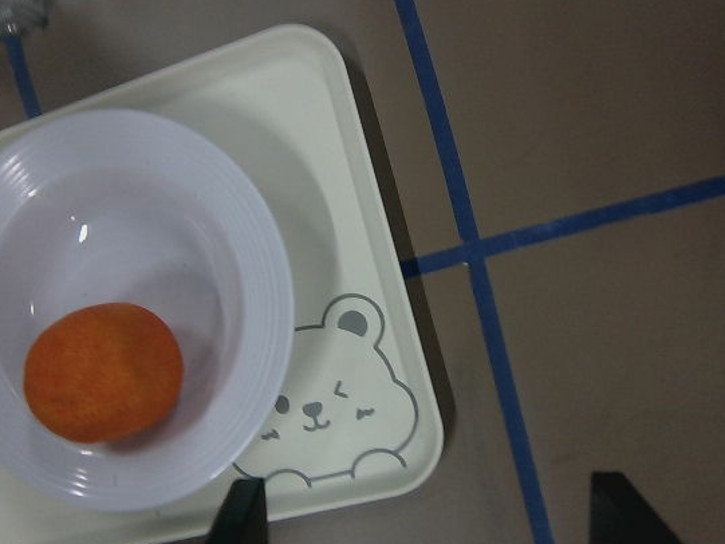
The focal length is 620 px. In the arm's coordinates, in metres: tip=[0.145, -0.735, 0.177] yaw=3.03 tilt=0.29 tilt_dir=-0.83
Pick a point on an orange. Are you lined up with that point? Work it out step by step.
Orange: at (103, 369)
Going straight down, the gripper lands at: (477, 403)
Gap right in the image ≈ -0.180 m
Gap up in the image ≈ 0.025 m
Image right, in the arm's axes = (cos(yaw), sin(yaw)) = (cos(3.03), sin(3.03)) = (-0.994, 0.111)
Image up, in the arm's axes = (-sin(yaw), cos(yaw)) = (-0.111, -0.994)
Move = gap right × image right + gap up × image up = -0.180 × (-0.994, 0.111) + 0.025 × (-0.111, -0.994) = (0.176, -0.045) m
New position = tip + move = (0.145, -0.735) + (0.176, -0.045) = (0.321, -0.780) m
Distance to move = √(0.176² + (-0.045)²) = 0.182 m
Lined up (within 0.02 m)? 0.182 ≥ 0.02, so no
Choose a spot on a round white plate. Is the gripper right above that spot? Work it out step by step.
Round white plate: at (106, 205)
Going straight down, the gripper lands at: (477, 403)
Gap right in the image ≈ -0.204 m
Gap up in the image ≈ 0.116 m
Image right, in the arm's axes = (cos(yaw), sin(yaw)) = (cos(3.03), sin(3.03)) = (-0.994, 0.111)
Image up, in the arm's axes = (-sin(yaw), cos(yaw)) = (-0.111, -0.994)
Move = gap right × image right + gap up × image up = -0.204 × (-0.994, 0.111) + 0.116 × (-0.111, -0.994) = (0.190, -0.138) m
New position = tip + move = (0.145, -0.735) + (0.190, -0.138) = (0.335, -0.873) m
Distance to move = √(0.190² + (-0.138)²) = 0.235 m
Lined up (within 0.02 m)? 0.235 ≥ 0.02, so no
